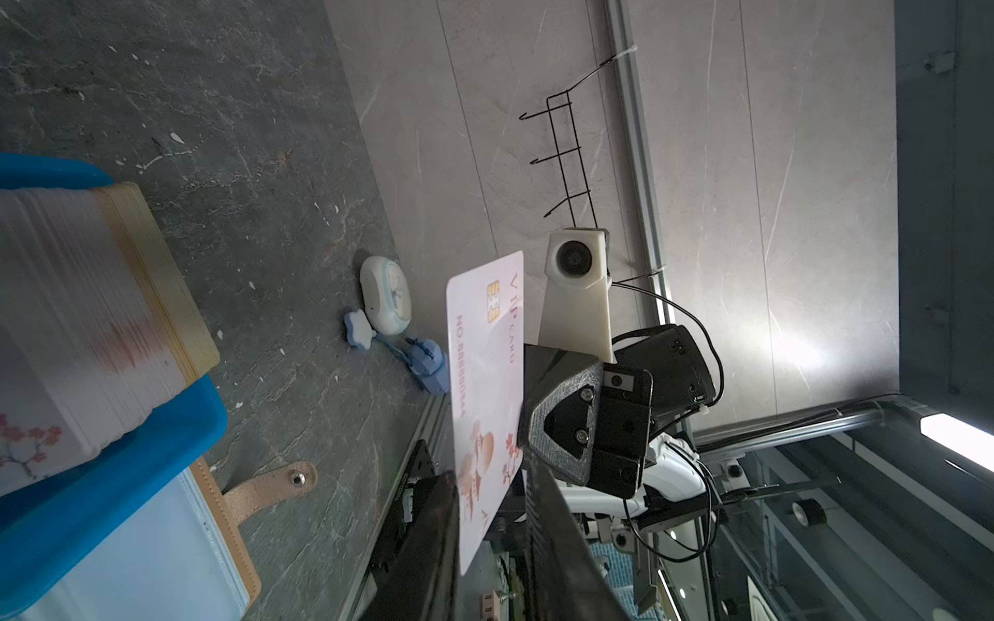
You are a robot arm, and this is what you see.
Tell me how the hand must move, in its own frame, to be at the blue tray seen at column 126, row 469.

6.4 inches to the left, then 1.8 inches down, then 1.7 inches forward

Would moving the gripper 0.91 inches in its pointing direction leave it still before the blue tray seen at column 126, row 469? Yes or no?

yes

